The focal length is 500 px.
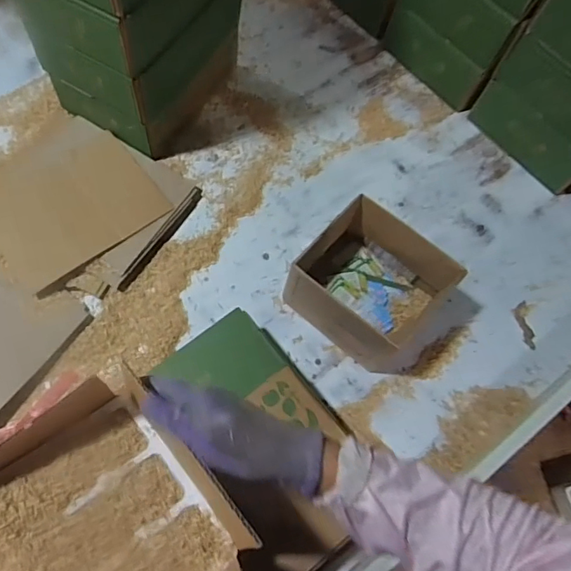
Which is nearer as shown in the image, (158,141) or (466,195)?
(158,141)

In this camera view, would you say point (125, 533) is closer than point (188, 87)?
Yes

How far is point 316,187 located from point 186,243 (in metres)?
0.228

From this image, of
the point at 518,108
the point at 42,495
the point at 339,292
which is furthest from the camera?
the point at 518,108

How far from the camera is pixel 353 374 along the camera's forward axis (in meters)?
0.695

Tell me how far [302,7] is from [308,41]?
0.084 meters

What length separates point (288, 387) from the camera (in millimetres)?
599

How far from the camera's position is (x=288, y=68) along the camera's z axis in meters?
0.889

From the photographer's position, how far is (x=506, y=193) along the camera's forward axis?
0.849m

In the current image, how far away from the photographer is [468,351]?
2.393 feet

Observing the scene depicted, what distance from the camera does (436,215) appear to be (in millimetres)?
819

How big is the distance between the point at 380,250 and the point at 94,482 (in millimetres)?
488

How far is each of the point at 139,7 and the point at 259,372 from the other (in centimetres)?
44.2

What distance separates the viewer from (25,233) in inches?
27.21

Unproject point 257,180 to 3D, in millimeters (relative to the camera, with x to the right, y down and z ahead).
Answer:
(-52, -167, 802)

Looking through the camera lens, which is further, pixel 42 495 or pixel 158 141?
pixel 158 141

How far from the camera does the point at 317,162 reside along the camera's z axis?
0.827 meters

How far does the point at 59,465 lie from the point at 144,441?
0.262 ft

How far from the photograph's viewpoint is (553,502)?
1.350 meters

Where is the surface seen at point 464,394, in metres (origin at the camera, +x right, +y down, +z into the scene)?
(0.230, 0.147, 0.707)

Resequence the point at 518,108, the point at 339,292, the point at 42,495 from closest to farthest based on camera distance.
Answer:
the point at 42,495, the point at 339,292, the point at 518,108

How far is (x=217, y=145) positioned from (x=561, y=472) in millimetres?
1396

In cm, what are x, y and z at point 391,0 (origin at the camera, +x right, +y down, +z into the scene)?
(16.5, -47.1, 87.1)
